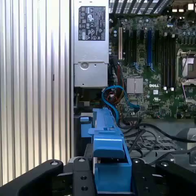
Point x=14, y=15 vs point x=107, y=42: how much deeper into the scene is the first?
Answer:
~5.6 in
Let me know the depth of the blue carrier near x=109, y=159.
Answer:
~4.4 in
Point x=42, y=34 and point x=72, y=7: which one is nearer to the camera?
Answer:
point x=72, y=7
I'm wondering how far the blue carrier near x=109, y=159 is from point x=77, y=119.
Answer:
~8.2 in
Out of point x=110, y=37 and point x=77, y=119, which is closer in?
Answer:
point x=77, y=119
What's the z-distance of point x=24, y=44 from the camera?
Answer:
~17.4 in
